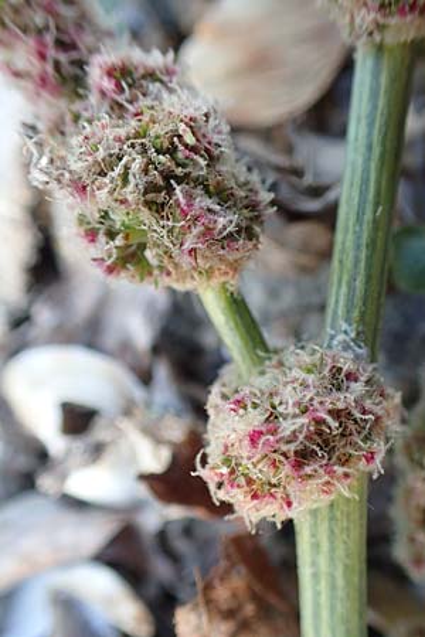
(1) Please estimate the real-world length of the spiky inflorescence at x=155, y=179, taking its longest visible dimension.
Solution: 0.8 in
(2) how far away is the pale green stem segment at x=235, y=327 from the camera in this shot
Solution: 4.7 in
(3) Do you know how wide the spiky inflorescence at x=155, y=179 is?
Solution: 0.6 in
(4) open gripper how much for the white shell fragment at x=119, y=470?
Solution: 0.3 in
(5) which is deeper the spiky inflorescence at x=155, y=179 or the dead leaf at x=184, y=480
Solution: The dead leaf
